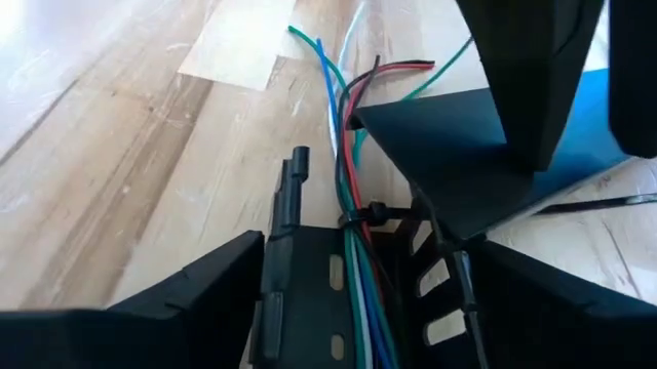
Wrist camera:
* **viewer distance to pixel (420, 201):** 9 cm
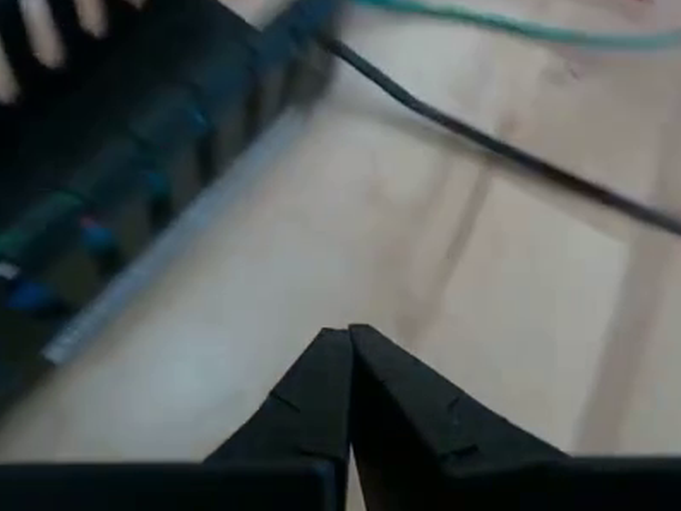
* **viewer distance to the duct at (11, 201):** 15 cm
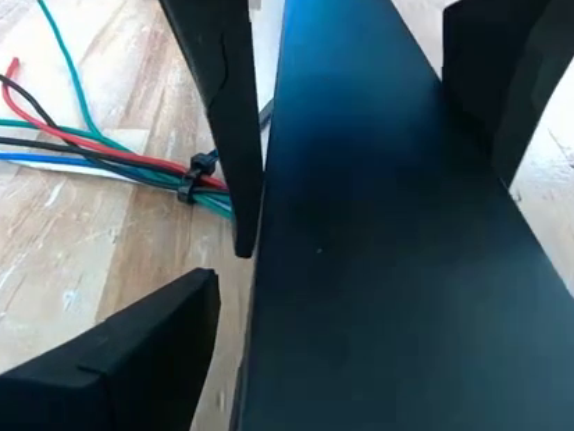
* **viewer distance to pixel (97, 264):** 14 cm
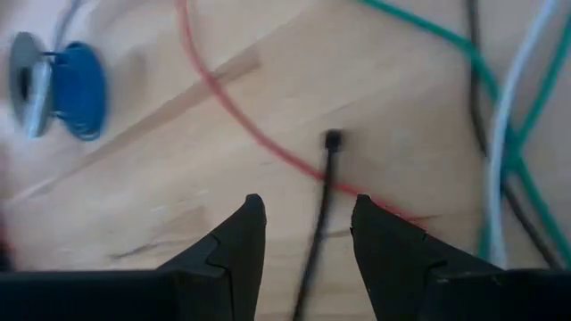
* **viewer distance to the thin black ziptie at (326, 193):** 13 cm
